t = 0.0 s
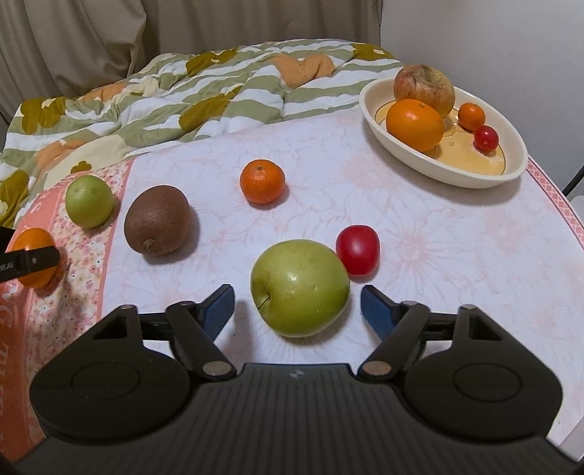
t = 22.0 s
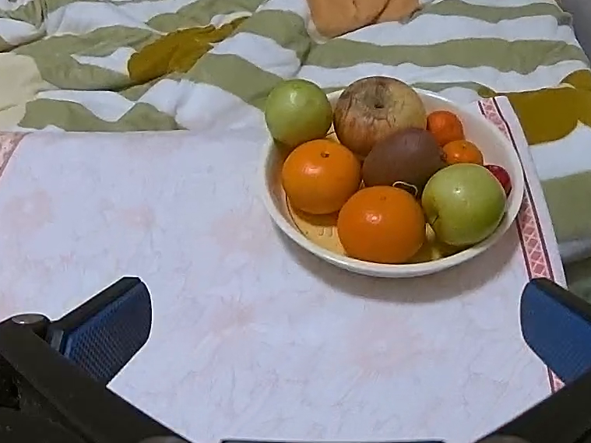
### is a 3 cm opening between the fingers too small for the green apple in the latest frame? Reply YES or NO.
YES

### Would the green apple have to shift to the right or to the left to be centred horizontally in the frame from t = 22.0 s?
left

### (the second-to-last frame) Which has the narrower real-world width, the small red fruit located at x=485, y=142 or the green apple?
the small red fruit

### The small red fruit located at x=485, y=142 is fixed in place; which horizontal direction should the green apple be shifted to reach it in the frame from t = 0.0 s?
right

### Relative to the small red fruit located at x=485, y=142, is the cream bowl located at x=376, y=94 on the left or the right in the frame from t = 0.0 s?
left

